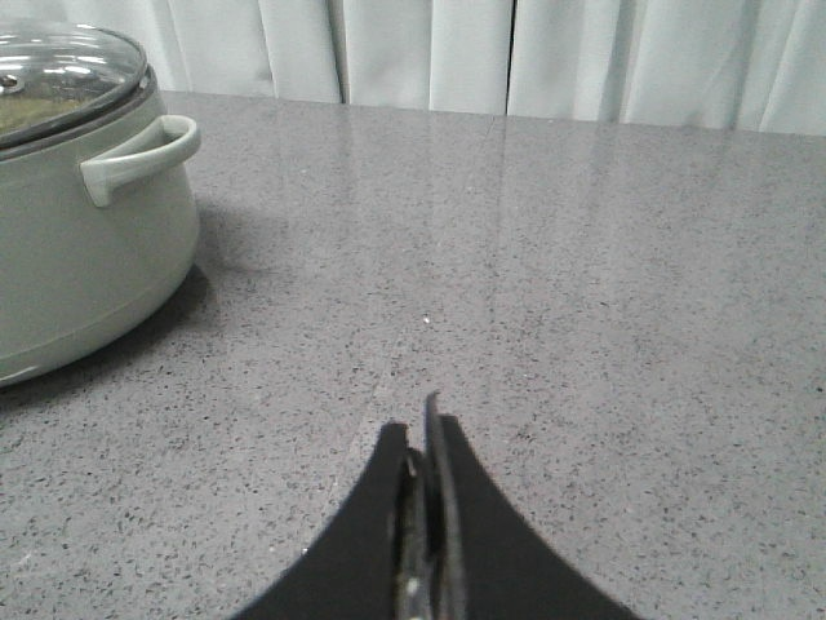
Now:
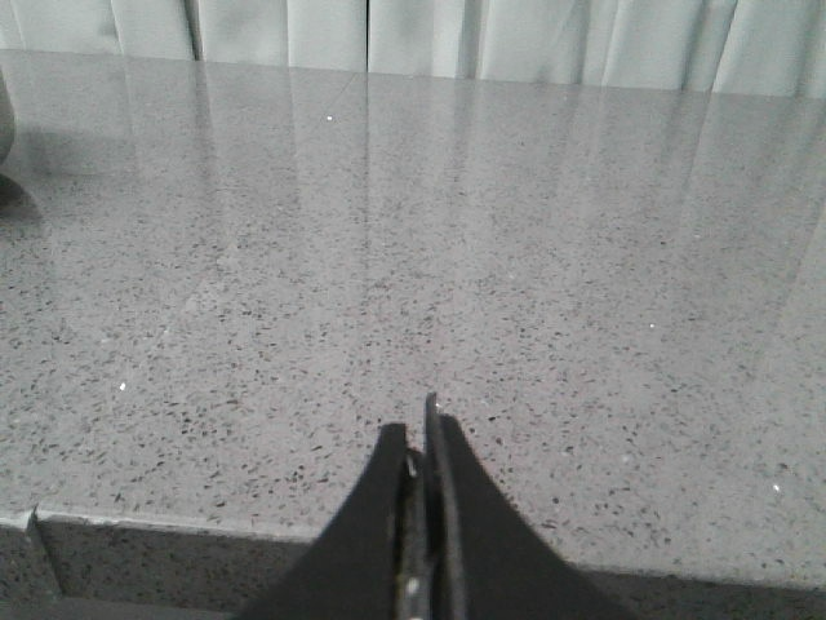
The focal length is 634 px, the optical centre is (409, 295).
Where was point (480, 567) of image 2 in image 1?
on the gripper
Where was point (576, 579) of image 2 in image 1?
on the gripper
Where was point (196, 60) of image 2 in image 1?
[343, 103]
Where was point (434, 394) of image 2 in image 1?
hidden
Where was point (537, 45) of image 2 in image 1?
[689, 89]
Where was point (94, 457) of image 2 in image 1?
out of view
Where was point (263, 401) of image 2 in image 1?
hidden
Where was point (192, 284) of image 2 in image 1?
[354, 422]
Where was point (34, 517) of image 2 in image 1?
out of view
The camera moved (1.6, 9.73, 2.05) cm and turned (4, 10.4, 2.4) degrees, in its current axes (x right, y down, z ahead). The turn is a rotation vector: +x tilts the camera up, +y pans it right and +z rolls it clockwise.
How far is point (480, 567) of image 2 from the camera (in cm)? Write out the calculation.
Same point in image 1: it moves with the camera, so can't triangulate
Estimated depth ≈ 7.0 cm
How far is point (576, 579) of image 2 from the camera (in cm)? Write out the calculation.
Same point in image 1: it moves with the camera, so can't triangulate
Estimated depth ≈ 6.8 cm
